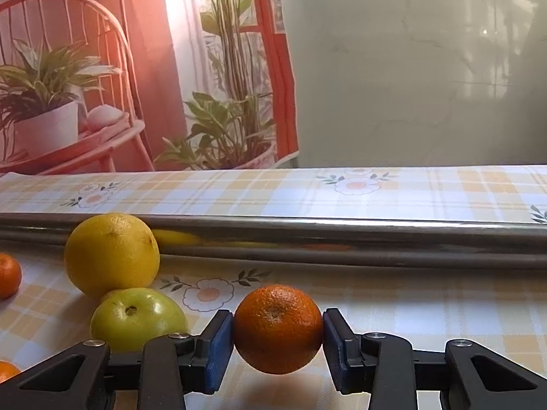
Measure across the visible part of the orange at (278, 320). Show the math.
True size ≈ 3.3 cm
Opposite edges: (278, 284), (278, 374)
Size in the image = 374 − 284 = 90 px
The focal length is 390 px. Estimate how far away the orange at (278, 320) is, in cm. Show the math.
Distance from the camera = focal length × true size / size in the image = 390 × 3.3 / 90 = 14.3 cm
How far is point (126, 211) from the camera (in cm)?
34.5
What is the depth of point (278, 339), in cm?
13.0
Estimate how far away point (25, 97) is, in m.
0.62
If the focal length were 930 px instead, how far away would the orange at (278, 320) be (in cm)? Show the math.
Distance from the camera = focal length × true size / size in the image = 930 × 3.3 / 90 = 34.1 cm
